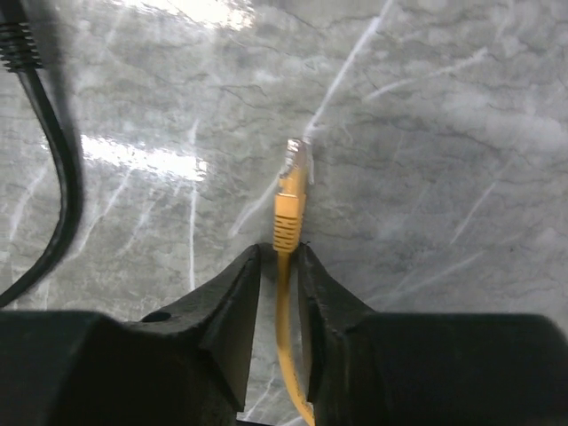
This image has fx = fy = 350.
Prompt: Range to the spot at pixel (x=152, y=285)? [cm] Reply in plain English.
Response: From the lens, the spot at pixel (x=152, y=285) is about 15.8 cm away.

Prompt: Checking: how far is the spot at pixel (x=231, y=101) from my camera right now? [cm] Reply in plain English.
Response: The depth of the spot at pixel (x=231, y=101) is 13.2 cm.

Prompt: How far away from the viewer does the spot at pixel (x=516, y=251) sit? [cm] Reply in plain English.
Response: Along the camera's viewing axis, the spot at pixel (x=516, y=251) is 14.9 cm out.

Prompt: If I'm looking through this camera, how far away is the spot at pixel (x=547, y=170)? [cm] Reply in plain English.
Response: The distance from the camera to the spot at pixel (x=547, y=170) is 13.8 cm.

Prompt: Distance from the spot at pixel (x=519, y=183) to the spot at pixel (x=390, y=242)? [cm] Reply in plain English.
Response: From the spot at pixel (x=390, y=242) to the spot at pixel (x=519, y=183) it is 5.6 cm.

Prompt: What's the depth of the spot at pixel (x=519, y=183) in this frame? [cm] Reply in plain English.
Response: From the viewpoint of this photo, the spot at pixel (x=519, y=183) is 14.0 cm away.

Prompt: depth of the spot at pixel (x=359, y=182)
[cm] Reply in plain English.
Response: Relative to the camera, the spot at pixel (x=359, y=182) sits at a depth of 14.1 cm.

